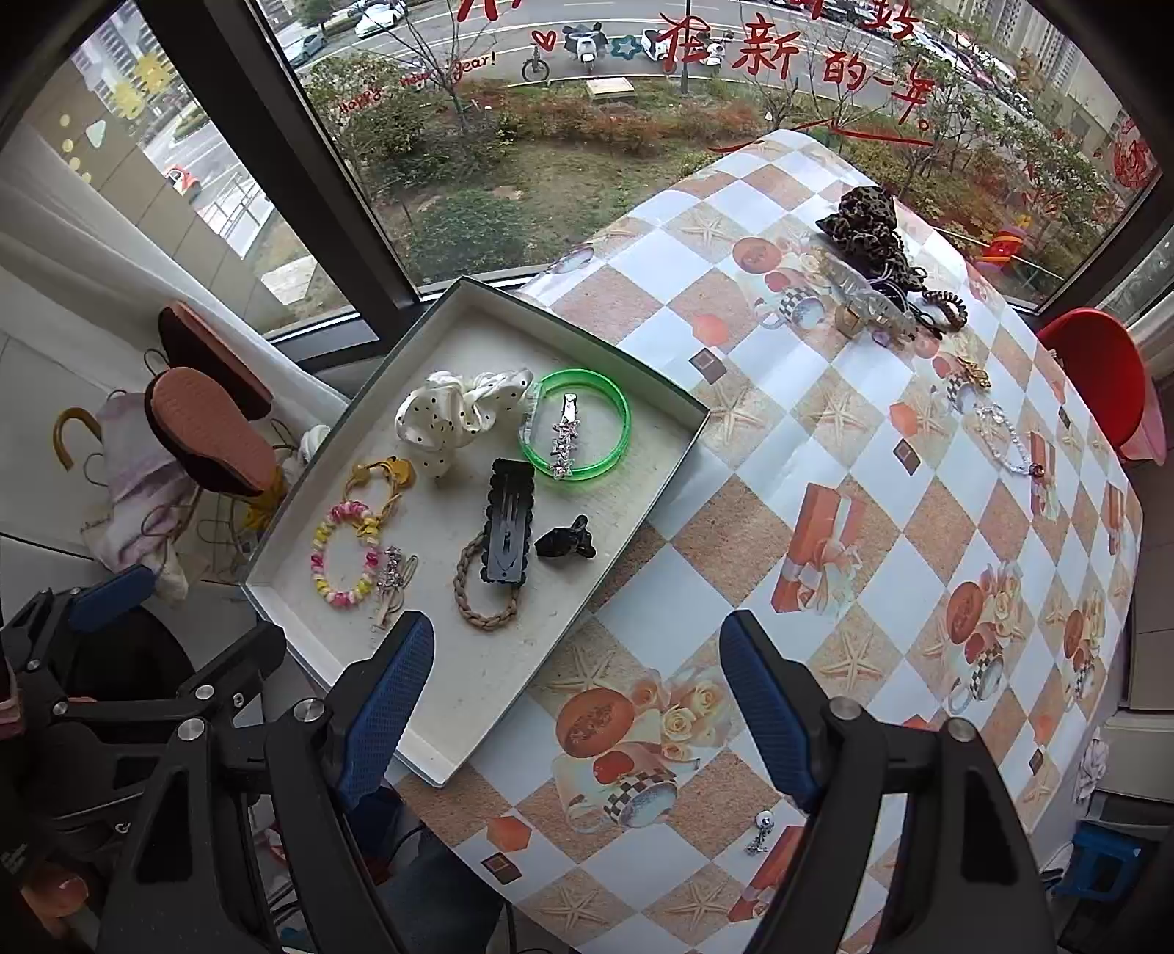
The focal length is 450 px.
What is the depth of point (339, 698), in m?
0.076
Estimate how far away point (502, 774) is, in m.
0.260
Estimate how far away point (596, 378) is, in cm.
29.9
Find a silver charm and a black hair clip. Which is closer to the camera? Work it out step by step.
Silver charm: pixel (764, 820), depth ≈ 23.4 cm
Black hair clip: pixel (560, 541), depth ≈ 27.2 cm
Compare the depths: 23.4 < 27.2
Closer: silver charm
